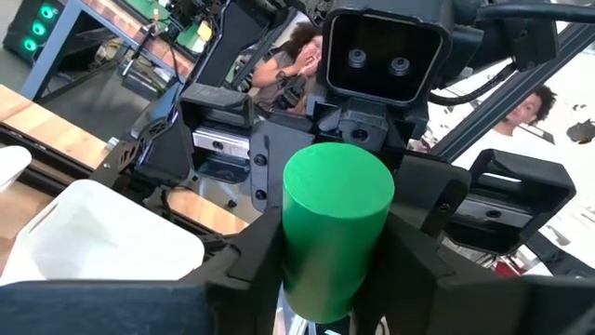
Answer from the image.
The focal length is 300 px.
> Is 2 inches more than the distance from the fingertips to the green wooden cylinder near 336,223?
Yes.
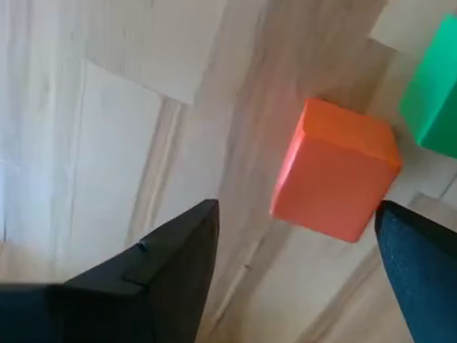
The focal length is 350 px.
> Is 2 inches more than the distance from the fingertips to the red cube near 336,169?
Yes.
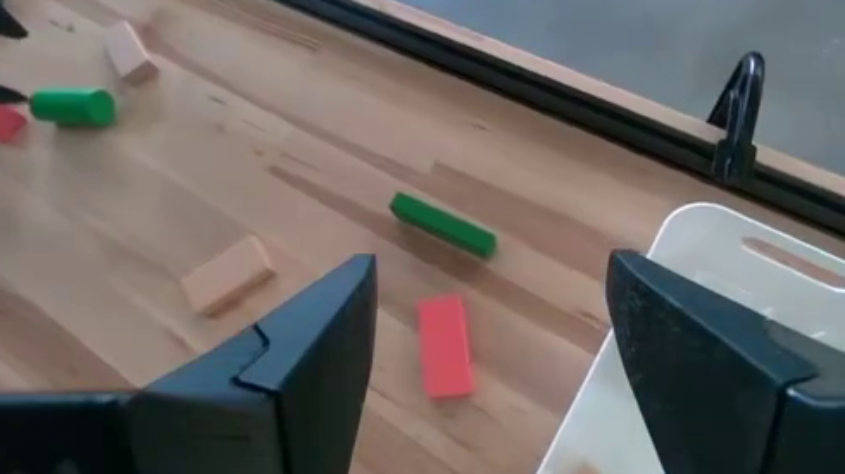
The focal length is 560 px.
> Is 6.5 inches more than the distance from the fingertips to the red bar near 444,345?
No.
